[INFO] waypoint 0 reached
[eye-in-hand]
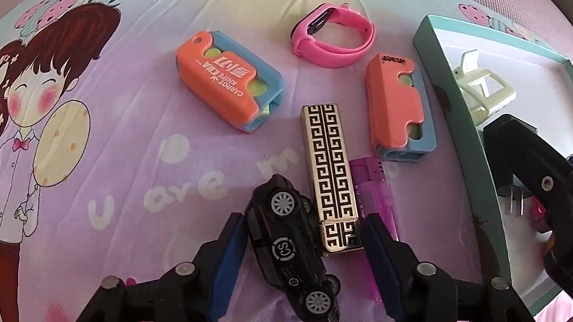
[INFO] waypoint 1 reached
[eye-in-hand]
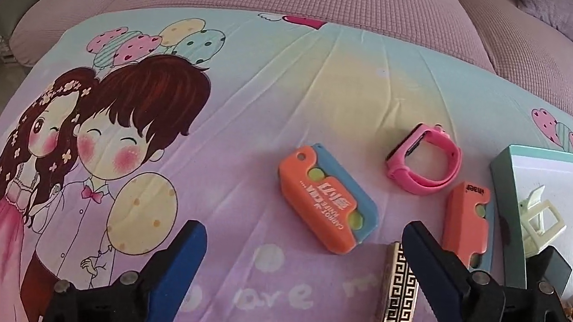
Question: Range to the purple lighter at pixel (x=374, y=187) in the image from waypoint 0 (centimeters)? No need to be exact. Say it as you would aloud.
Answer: fourteen centimetres

